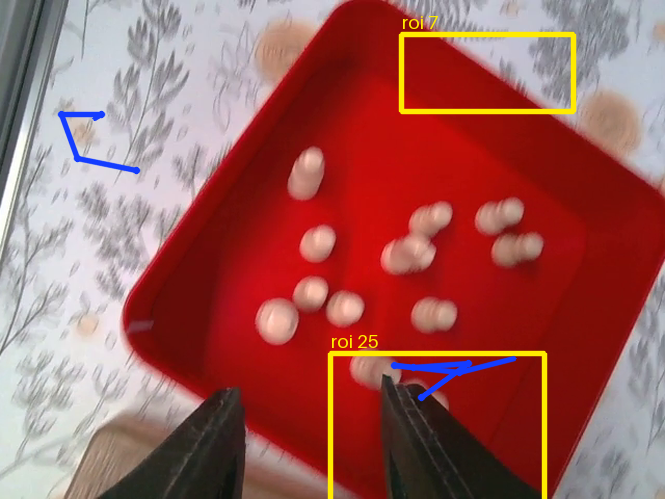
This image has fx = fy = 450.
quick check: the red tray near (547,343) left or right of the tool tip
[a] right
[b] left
a
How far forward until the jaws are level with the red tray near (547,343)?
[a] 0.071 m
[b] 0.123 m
b
